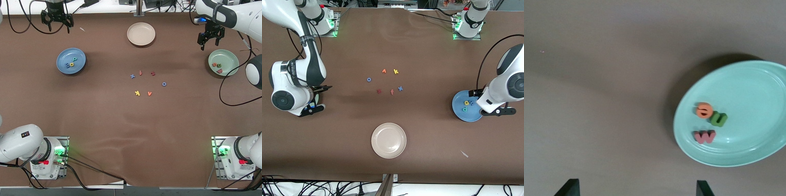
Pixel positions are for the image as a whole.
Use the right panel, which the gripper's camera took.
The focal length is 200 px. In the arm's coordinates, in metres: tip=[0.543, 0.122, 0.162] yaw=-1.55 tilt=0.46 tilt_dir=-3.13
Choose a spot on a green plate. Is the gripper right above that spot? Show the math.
Green plate: pixel (765, 91)
Going straight down, the gripper lands at: (645, 92)
Offset right in the picture ~ 0.181 m
Offset up in the picture ~ 0.003 m
Picture right, in the arm's axes = (cos(yaw), sin(yaw)) = (cos(-1.55), sin(-1.55)) = (0.021, -1.000)
Picture up, in the arm's axes = (-sin(yaw), cos(yaw)) = (1.000, 0.021)
Move = offset right * picture right + offset up * picture up = 0.181 * (0.021, -1.000) + 0.003 * (1.000, 0.021) = (0.007, -0.181) m
New position = tip + move = (0.543, 0.122) + (0.007, -0.181) = (0.550, -0.059) m
Length of the move = sqrt(0.007**2 + (-0.181)**2) = 0.181 m
Lined up (within 0.02 m)? 0.181 >= 0.02, so no
